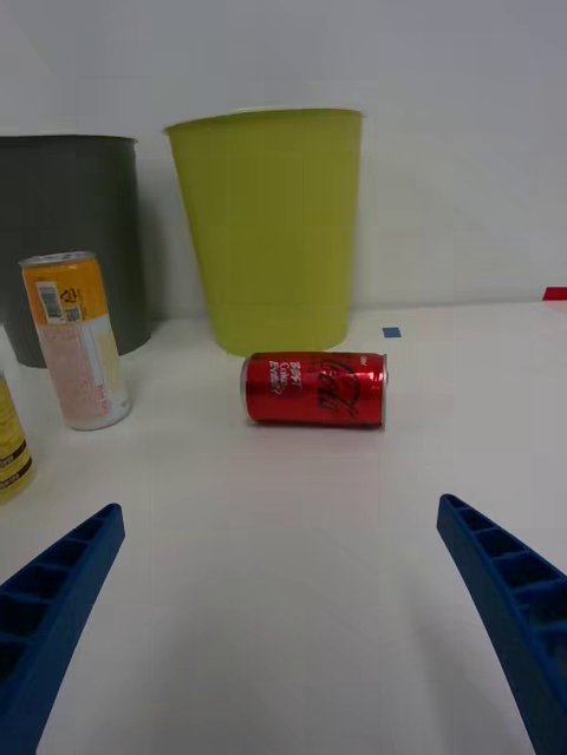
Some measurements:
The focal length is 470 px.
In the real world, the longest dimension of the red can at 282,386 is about 10.4 centimetres.
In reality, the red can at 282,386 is 5.1 centimetres wide.
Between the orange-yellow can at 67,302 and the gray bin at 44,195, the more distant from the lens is the gray bin.
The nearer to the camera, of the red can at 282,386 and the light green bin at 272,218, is the red can.
